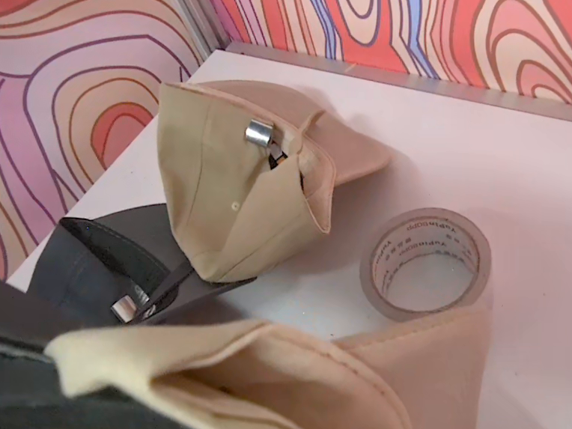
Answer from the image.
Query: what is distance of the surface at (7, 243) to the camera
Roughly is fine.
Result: 66 cm
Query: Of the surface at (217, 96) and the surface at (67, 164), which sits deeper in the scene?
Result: The surface at (67, 164)
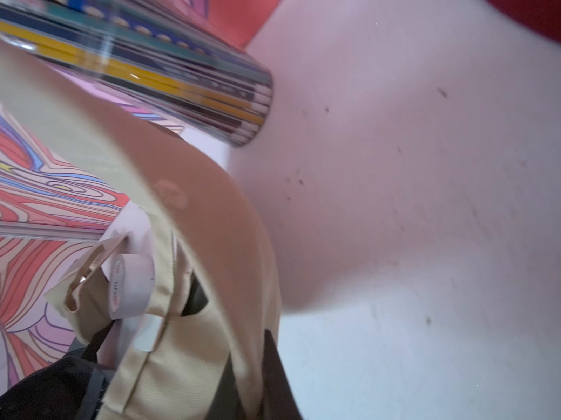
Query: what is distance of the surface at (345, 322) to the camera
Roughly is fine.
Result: 15 cm
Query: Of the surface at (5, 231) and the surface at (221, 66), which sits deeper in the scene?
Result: The surface at (5, 231)
